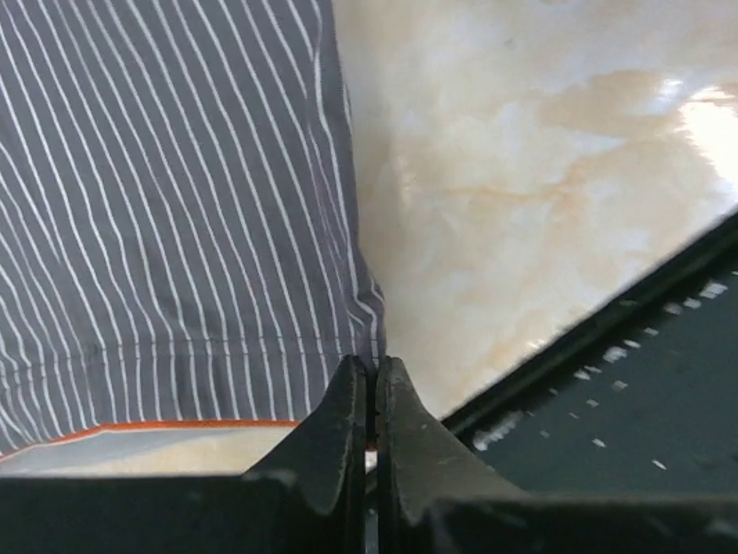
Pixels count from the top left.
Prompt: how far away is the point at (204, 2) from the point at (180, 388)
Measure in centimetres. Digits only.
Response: 11.4

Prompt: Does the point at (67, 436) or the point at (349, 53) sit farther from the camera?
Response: point at (67, 436)

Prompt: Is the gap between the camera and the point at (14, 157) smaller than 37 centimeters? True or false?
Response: True

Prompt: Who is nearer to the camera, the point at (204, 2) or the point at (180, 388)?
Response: point at (204, 2)

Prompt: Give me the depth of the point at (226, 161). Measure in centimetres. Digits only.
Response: 17.1

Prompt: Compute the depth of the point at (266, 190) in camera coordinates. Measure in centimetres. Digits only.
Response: 17.2

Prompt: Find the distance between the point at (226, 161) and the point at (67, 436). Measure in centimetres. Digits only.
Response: 11.4

